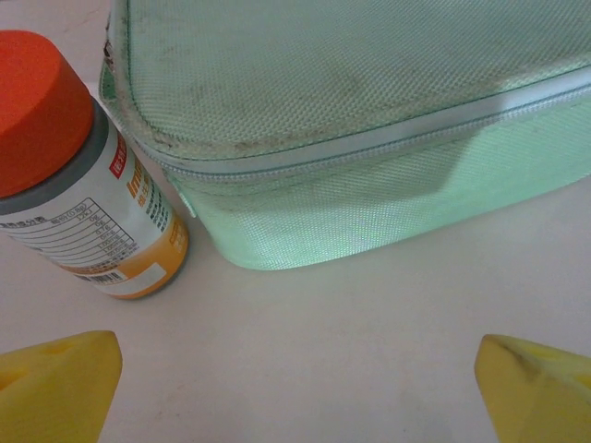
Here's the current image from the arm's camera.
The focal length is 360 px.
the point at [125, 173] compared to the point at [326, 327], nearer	point at [125, 173]
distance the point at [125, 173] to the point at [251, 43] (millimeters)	63
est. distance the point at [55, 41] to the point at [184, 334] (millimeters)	284
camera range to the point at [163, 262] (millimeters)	164
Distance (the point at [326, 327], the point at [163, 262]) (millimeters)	79
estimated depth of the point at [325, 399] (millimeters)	147
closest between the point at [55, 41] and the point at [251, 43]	point at [251, 43]
